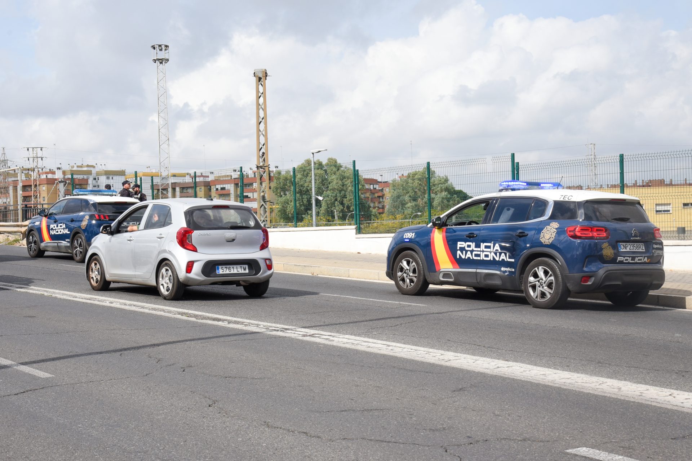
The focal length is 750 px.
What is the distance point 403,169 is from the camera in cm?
2191

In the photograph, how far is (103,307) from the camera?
11086 mm

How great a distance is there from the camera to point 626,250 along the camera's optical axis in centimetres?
1073

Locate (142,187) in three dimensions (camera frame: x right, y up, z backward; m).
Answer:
(-9.45, 2.00, -35.03)

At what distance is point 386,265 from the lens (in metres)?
17.7

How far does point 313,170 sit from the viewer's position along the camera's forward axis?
30719 millimetres

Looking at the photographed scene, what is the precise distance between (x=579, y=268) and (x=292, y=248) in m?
16.2

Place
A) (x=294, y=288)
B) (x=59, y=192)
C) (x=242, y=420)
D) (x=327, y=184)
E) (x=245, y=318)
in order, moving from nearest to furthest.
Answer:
(x=242, y=420) < (x=245, y=318) < (x=294, y=288) < (x=327, y=184) < (x=59, y=192)

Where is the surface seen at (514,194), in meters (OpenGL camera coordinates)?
(2.62, 0.56, -11.72)

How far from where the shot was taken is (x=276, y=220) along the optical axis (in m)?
29.1

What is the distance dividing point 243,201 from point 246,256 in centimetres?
1792

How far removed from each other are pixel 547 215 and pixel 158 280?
6.15 metres

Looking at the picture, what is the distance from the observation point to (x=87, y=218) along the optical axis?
63.7 ft

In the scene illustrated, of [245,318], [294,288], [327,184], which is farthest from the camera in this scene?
[327,184]

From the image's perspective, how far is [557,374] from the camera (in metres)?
6.44

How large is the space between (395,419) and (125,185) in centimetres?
1921

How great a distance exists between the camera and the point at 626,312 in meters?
10.8

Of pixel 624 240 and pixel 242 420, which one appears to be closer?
pixel 242 420

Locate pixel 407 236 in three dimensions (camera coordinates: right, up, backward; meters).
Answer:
(1.06, -0.11, -13.12)

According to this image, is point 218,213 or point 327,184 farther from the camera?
point 327,184

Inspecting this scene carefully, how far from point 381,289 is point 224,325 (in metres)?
5.45

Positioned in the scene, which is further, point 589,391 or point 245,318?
point 245,318

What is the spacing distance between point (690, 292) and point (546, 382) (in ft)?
22.9
